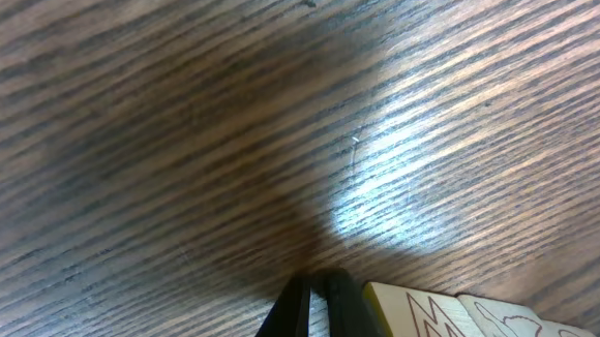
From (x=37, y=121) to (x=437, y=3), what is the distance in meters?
0.087

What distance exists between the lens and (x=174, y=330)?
0.317 feet

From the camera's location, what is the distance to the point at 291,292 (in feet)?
0.258

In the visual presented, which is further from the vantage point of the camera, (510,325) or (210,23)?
(510,325)

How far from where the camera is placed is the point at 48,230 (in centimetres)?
8.1

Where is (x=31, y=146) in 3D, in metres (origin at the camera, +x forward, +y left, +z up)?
(0.073, 0.057, 0.005)

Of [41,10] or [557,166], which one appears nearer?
[41,10]

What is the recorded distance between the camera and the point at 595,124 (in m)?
0.083

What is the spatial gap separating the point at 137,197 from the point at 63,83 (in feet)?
0.092

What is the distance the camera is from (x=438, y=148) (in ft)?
0.268

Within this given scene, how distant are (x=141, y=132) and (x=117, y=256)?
3.4 cm

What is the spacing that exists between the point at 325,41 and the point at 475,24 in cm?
3.3

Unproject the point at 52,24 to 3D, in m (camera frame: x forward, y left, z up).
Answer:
(0.065, 0.047, 0.027)

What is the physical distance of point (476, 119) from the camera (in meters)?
0.079

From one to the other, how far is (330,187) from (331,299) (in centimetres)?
2.6

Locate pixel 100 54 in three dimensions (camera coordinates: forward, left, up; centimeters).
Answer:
(6.7, 3.9, 2.3)

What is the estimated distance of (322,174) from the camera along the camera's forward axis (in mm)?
82

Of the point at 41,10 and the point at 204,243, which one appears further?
the point at 204,243

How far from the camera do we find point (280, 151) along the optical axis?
0.078m

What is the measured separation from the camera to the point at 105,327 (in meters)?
0.094

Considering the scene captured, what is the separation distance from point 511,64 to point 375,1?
0.117 ft
